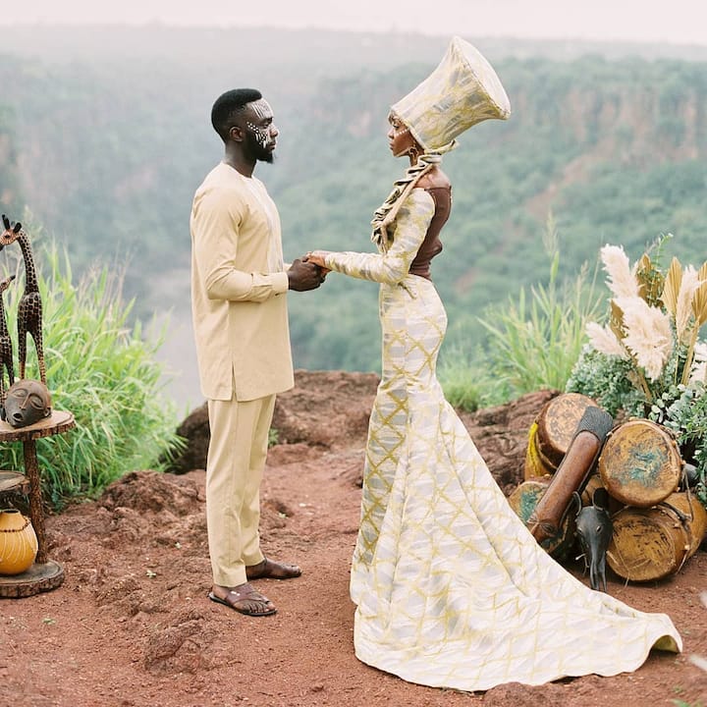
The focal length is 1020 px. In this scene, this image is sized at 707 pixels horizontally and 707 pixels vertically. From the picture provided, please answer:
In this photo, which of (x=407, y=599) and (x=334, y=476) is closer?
(x=407, y=599)

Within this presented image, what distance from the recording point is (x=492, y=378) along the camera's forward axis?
8.88 meters

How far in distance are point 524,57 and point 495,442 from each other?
8892 mm

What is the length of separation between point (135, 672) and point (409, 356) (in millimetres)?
1583

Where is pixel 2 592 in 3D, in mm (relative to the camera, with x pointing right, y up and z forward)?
(-1537, -1047, 4449)

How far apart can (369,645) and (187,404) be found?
14.0 feet

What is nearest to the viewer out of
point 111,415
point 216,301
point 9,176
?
point 216,301

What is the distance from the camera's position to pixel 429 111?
3.78 m

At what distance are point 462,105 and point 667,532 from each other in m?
2.06

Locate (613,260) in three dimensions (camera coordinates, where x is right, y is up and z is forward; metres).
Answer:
(1.29, 0.46, 5.05)

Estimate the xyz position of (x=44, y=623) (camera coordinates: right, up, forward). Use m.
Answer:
(-1.29, -1.13, 4.25)

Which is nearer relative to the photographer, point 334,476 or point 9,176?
point 334,476

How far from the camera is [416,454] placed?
394cm

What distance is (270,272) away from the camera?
414 centimetres

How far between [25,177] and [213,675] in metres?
9.61

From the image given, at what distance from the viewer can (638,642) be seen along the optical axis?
11.8ft

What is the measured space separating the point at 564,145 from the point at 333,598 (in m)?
9.91

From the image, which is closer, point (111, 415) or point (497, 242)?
point (111, 415)

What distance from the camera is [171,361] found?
24.7ft

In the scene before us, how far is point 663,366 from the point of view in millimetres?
5109

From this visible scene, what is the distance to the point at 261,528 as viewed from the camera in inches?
211

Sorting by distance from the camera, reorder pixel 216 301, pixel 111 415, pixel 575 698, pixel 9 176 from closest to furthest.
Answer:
pixel 575 698
pixel 216 301
pixel 111 415
pixel 9 176

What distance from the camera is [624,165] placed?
12680 mm
